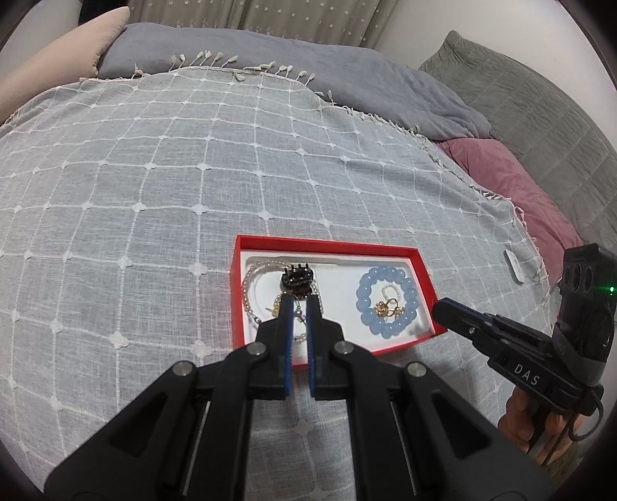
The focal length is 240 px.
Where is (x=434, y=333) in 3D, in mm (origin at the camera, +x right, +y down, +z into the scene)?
(123, 82, 179)

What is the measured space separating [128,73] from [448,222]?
2.660 ft

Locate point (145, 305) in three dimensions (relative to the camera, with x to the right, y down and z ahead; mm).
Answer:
(-125, 51, 160)

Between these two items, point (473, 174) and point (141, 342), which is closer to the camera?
point (141, 342)

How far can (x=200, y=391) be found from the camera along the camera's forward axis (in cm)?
6.1

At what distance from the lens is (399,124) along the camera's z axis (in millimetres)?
620

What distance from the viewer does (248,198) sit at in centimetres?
25.7

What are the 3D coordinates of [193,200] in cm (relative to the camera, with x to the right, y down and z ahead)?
(-11.1, -4.5, 23.2)

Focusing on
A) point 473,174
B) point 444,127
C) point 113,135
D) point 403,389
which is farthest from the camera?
point 444,127

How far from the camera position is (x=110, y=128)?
25.8cm

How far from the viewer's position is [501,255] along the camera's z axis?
0.42m

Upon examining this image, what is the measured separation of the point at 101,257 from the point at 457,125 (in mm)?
1070

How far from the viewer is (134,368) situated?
129mm

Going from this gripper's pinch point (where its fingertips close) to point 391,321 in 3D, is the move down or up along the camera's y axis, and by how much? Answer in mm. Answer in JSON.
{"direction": "down", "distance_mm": 31}

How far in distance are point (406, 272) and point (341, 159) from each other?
22.0 centimetres

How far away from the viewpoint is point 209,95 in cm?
38.9

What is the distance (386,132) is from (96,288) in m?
0.66

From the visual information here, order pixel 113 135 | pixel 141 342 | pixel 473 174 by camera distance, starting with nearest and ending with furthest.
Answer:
1. pixel 141 342
2. pixel 113 135
3. pixel 473 174

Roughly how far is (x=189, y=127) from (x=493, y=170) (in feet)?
2.85

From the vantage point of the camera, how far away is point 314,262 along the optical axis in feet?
0.62

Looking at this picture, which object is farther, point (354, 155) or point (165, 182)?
point (354, 155)

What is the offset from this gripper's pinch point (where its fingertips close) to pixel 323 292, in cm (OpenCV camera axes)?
(1.9, 0.3, 5.0)

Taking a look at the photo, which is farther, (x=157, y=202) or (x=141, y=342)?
(x=157, y=202)

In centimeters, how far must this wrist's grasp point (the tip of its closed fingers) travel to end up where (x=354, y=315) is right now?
6.9

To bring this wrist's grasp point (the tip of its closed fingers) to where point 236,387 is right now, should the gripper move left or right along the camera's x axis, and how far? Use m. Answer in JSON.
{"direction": "left", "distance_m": 0.018}

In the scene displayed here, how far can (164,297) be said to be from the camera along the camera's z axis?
0.17 m

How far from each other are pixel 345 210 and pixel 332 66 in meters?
0.77
